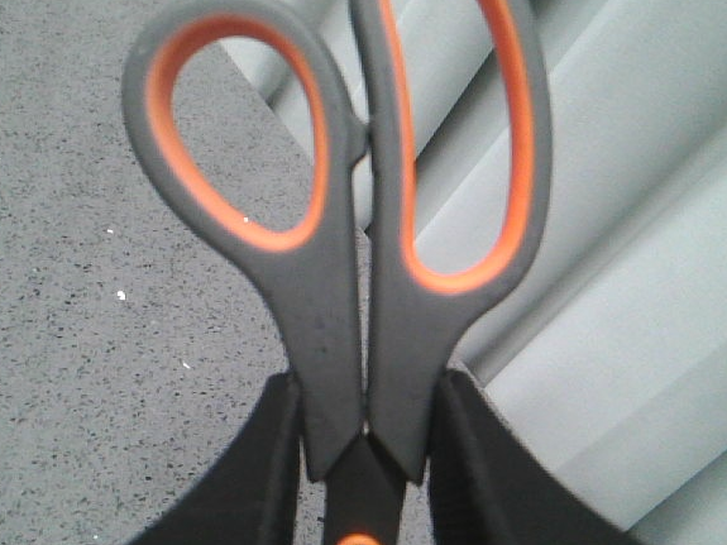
what depth is the point at (x=326, y=312) at
[inches]
About 4.3 inches.
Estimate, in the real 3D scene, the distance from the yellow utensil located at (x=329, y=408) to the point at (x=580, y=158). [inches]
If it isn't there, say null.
null
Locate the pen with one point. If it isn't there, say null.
null
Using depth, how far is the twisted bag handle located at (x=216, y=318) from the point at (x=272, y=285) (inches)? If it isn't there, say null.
null
What depth would a depth sensor at the camera report for the point at (x=139, y=387) (inches)?
Its depth is about 12.1 inches.
How far would I have to move to get from the scissors located at (x=339, y=230) to the point at (x=39, y=521) in a straight line (inches)? If it isn't there, say null.
Roughly 8.4 inches.
